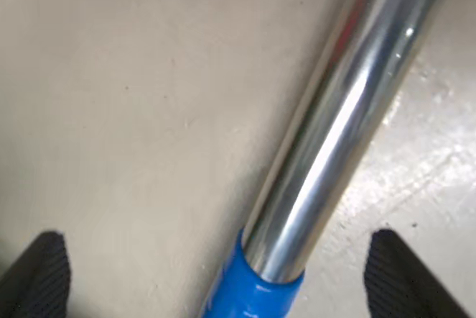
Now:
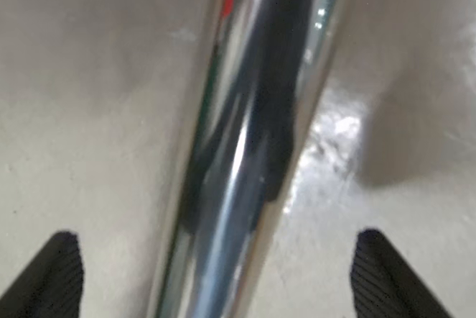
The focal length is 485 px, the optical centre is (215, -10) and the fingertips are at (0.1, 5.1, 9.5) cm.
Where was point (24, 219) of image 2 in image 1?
[171, 104]
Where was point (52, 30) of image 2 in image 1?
out of view
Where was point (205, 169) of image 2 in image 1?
[323, 96]
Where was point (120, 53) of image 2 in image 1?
out of view
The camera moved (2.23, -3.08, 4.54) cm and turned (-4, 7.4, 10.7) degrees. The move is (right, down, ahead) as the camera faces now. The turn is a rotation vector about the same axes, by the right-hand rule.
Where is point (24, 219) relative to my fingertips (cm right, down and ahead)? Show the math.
Match in image 1: (171, 104)
Lens distortion: small
Without the rotation = (171, 104) rotated by (4, -7.4, -10.7) degrees = (127, 83)
Parallax in y = 83 - 219 = -136 px
Pixels from centre = 83 - (-10) = 93 px
Depth = (focal length * move down - pixels from centre * move ahead) / parallax = (485 * (-3.08) - 93 * 4.54) / (-136) = (-1493.8 - 422.22) / (-136) = -1916.02 / (-136) = 14.1 cm
Right of the camera ≈ -5.5 cm
Down from the camera ≈ 6.2 cm
From the fingertips = (right, down, depth) - fingertips = (-5.5, 6.2, 14.1) - (0.1, 5.1, 9.5) = (-5.6, 1.1, 4.6) cm
Is that point where the fingertips would close? no
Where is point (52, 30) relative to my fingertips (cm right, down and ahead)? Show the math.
Match in image 1: out of view, so can't triangulate
Depth ≈ 11.9 cm
Right of the camera = (x - centre x) * depth / focal length = (52 - 215) * 11.9 / 485 = -4.0 cm
Down from the camera = (y - centre y) * depth / focal length = (30 - (-10)) * 11.9 / 485 = 1.0 cm
From the fingertips = (right, down, depth) - fingertips = (-4.0, 1.0, 11.9) - (0.1, 5.1, 9.5) = (-4.1, -4.1, 2.4) cm
Is that point where the fingertips would close? no
